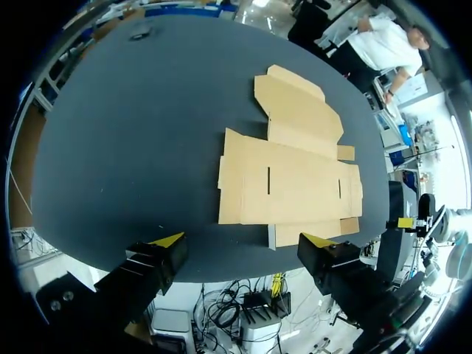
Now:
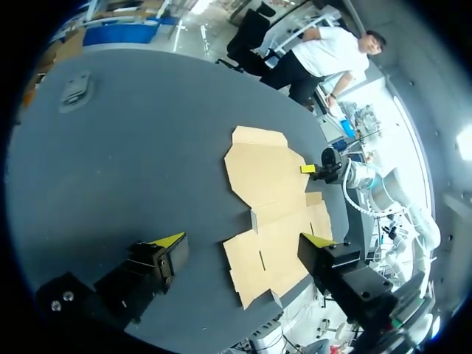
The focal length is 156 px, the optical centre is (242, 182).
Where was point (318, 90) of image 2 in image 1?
[376, 84]
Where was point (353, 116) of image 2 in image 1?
[413, 130]
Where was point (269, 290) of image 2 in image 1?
[266, 227]
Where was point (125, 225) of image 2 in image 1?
[149, 99]
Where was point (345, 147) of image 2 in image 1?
[402, 162]
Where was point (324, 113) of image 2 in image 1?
[380, 108]
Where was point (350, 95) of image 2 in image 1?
[412, 107]
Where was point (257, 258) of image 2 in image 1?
[264, 174]
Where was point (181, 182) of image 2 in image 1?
[207, 83]
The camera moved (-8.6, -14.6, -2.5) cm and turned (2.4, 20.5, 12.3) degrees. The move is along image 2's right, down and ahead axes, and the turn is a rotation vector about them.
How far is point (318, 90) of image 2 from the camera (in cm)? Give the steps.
In image 1: (376, 84)
Lens distortion: too large to triangulate
Depth by eye ≈ 119.2 cm
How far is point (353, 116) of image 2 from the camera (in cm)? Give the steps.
In image 1: (413, 130)
Lens distortion: too large to triangulate
Depth by eye ≈ 335.0 cm
